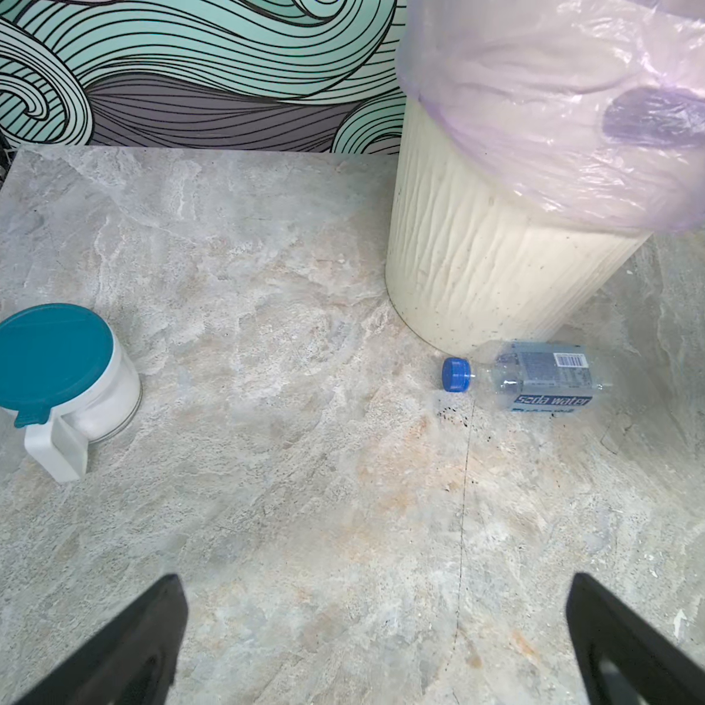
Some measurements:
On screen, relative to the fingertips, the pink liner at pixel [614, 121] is higher.
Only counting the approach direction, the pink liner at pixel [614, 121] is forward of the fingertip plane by 18 centimeters.
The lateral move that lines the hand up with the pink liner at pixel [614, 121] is 13 centimeters right.
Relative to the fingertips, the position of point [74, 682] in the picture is lower.
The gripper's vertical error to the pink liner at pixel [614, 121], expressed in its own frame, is 10 centimeters up.
